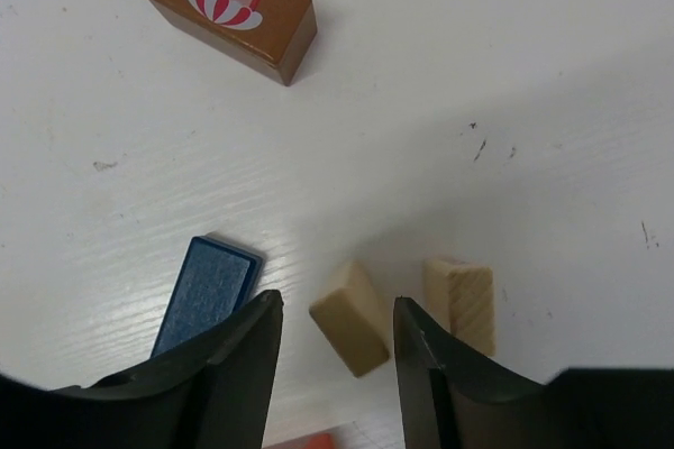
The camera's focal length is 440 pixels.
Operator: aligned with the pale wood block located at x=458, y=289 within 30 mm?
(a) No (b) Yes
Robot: a
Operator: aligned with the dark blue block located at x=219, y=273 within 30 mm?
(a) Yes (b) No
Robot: b
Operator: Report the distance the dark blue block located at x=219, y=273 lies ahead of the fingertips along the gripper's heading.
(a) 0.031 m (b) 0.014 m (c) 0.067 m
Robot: a
